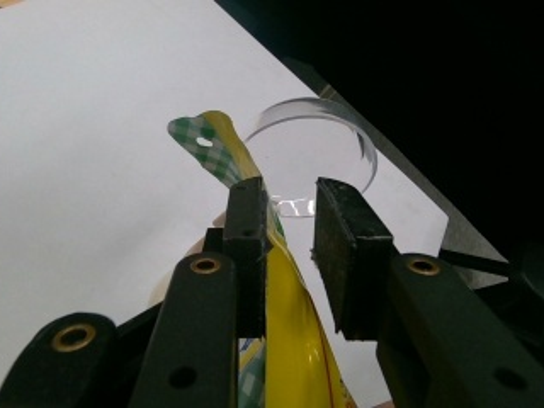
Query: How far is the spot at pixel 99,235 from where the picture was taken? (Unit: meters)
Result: 0.276 meters
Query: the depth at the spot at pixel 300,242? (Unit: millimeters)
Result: 368 millimeters
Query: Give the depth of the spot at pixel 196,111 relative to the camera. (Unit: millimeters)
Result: 374 millimeters
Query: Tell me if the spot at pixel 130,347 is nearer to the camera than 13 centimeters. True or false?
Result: true
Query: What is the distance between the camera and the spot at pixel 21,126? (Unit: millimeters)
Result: 281 millimeters
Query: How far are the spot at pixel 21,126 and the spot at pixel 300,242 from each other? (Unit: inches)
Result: 10.3 inches
